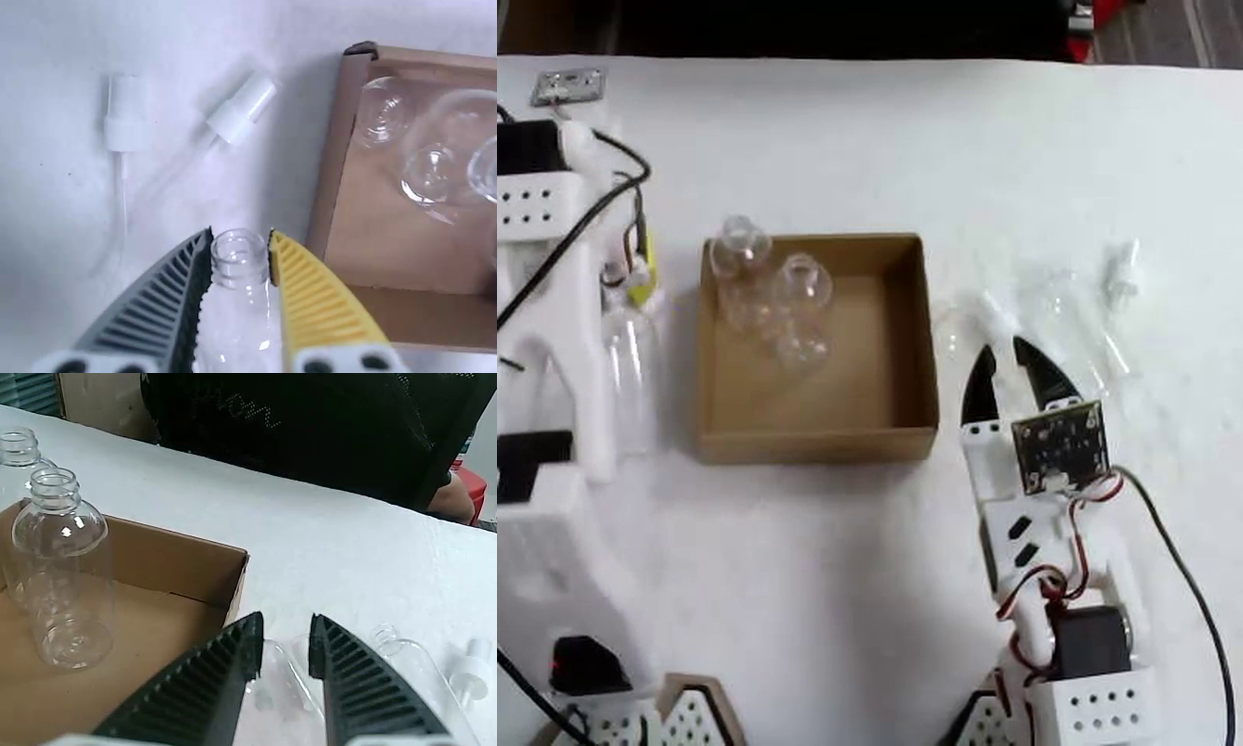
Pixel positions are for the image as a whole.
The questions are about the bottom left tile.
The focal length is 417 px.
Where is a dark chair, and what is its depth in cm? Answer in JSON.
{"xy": [335, 412], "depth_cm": 54.1}
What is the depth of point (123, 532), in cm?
26.6
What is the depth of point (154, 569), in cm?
28.1
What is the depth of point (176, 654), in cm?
25.7
